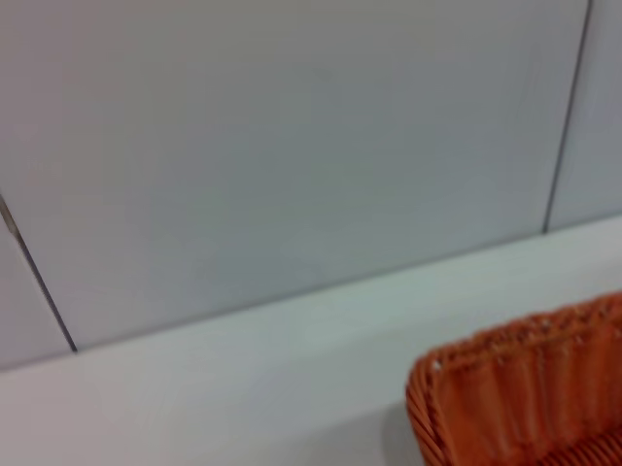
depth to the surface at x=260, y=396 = 16.3 inches.
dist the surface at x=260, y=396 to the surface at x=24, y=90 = 9.6 inches.
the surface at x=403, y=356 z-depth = 16.9 inches.
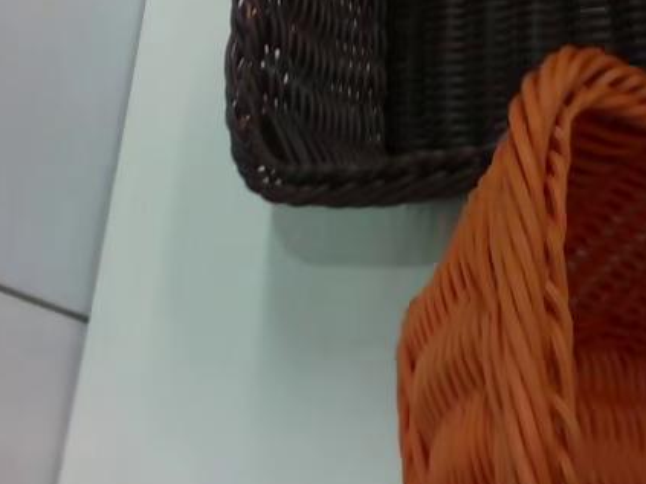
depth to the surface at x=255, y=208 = 19.2 inches.
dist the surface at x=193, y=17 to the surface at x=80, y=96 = 3.3 inches.
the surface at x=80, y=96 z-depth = 21.3 inches.
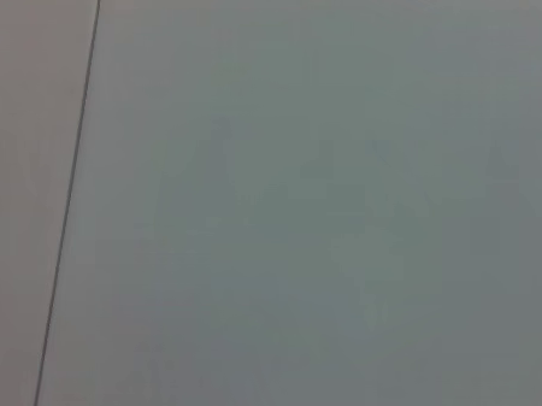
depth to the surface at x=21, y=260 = 22.6 inches.
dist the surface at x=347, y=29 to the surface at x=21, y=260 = 11.9 inches.
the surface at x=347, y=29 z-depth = 20.2 inches.
